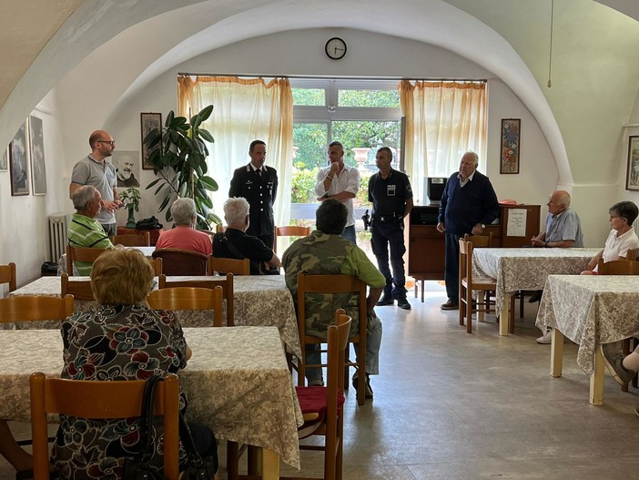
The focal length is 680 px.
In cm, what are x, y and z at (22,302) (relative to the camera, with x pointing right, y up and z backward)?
(-131, -28, -300)

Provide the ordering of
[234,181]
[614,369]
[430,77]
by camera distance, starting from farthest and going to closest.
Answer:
[430,77] > [234,181] > [614,369]

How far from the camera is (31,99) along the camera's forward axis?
14.2ft

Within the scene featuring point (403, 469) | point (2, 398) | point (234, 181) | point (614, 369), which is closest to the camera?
point (2, 398)

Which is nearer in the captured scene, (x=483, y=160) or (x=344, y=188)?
(x=344, y=188)

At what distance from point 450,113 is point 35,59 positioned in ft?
19.0

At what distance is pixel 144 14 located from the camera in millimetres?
4930

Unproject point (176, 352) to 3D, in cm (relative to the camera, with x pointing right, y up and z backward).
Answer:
(-46, -36, -216)

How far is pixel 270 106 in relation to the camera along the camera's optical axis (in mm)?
8391

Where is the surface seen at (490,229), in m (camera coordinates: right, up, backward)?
(2.02, 0.12, -8.02)

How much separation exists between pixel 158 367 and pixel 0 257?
3.29m

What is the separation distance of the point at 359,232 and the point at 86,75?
3.93m

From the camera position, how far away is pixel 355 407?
13.8ft

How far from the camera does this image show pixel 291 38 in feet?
27.2

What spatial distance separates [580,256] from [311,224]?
3872 mm

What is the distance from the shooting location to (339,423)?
9.68 ft

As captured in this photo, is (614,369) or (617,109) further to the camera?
(617,109)

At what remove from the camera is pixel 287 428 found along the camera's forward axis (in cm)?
232

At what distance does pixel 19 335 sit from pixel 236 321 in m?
1.34

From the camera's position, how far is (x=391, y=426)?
12.7 feet

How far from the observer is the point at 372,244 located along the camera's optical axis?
746 cm

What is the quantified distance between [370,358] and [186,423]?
234 cm

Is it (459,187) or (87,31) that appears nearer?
(87,31)
